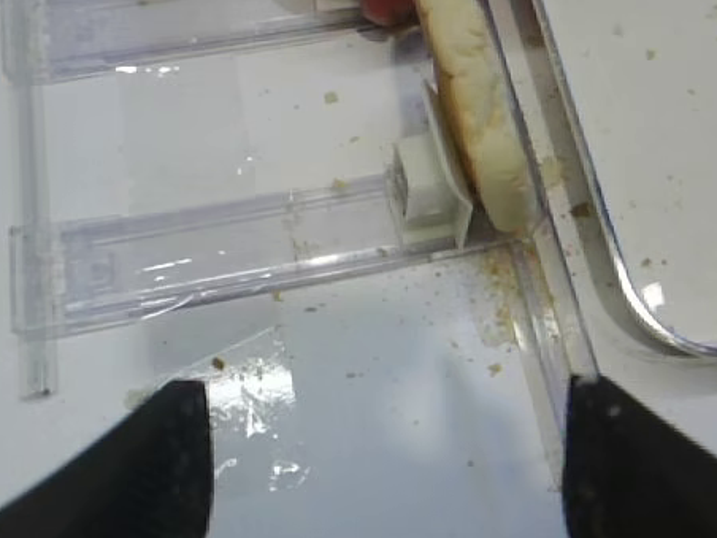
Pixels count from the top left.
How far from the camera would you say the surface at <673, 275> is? 27.1 centimetres
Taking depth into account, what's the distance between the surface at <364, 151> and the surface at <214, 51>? 7.3 centimetres
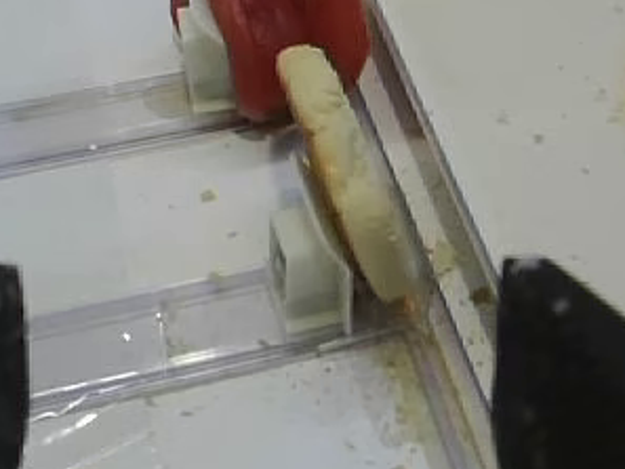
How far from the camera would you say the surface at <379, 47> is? 42.1 centimetres
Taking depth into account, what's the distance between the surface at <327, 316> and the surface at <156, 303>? 5.9 centimetres
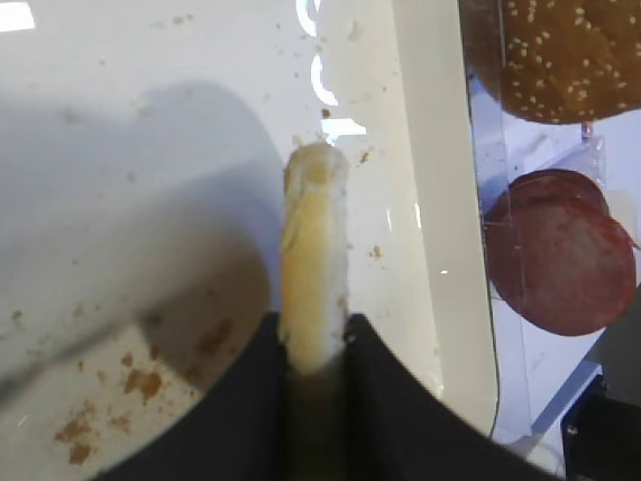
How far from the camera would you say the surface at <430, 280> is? 25.2 centimetres
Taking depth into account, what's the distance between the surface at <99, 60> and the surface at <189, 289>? 6.7 centimetres
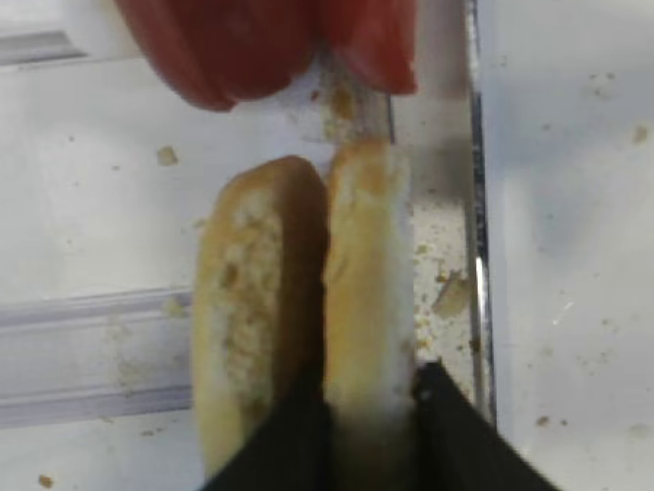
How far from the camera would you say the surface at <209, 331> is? 12.5 centimetres
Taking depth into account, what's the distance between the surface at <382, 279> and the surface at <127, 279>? 12.2 centimetres
